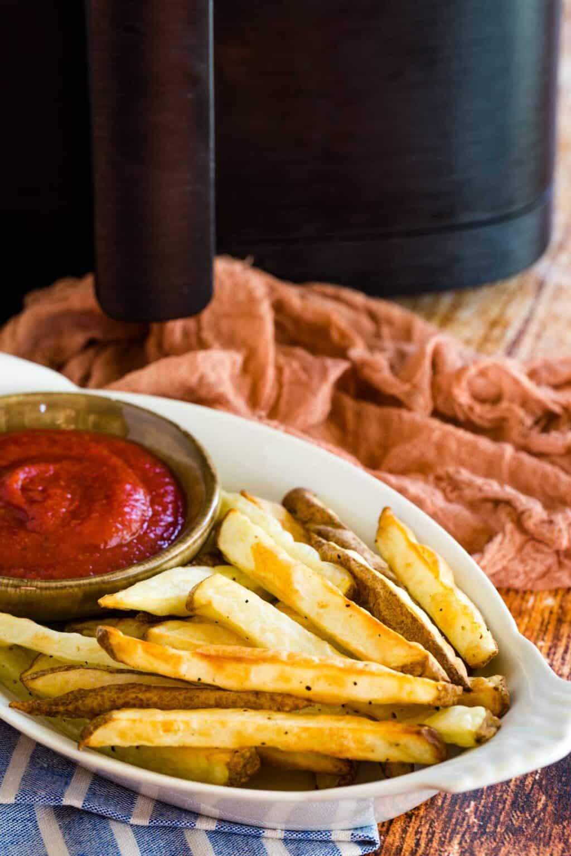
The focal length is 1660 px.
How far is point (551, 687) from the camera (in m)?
0.460
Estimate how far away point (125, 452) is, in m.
0.571
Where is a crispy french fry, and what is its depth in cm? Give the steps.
Location: (280, 671)
Endpoints: (97, 640), (460, 694)
Apparent size = √((460 - 97)² + (694 - 640)²) = 367 px
Real size ≈ 9.7 cm
Depth = focal length · real size / apparent size = 1660 · 9.7 / 367 = 43.9 cm
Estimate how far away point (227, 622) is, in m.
0.464
